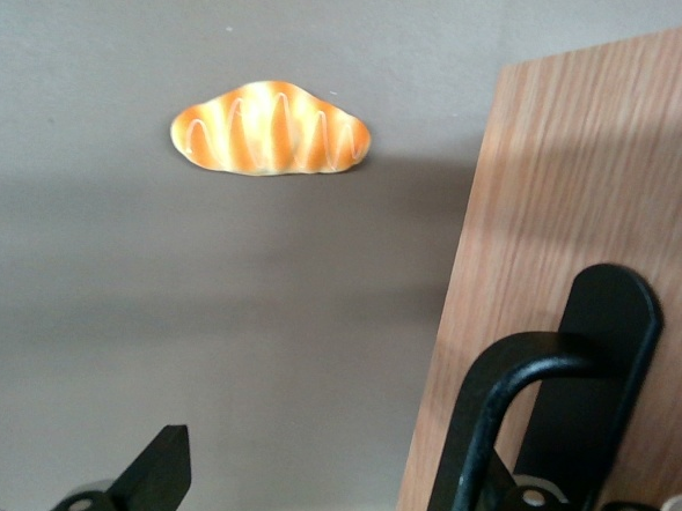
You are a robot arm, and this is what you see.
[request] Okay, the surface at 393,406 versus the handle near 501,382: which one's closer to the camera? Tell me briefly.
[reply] That's the handle near 501,382.
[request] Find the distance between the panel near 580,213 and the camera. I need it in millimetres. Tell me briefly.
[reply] I'd say 138mm.
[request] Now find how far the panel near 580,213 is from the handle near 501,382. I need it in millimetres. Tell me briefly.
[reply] Close to 62mm.
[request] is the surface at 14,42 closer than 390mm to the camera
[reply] yes
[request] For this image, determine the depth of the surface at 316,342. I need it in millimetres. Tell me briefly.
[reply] The surface at 316,342 sits about 388mm away.
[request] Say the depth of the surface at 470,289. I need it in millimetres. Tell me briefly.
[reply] 189mm or so.
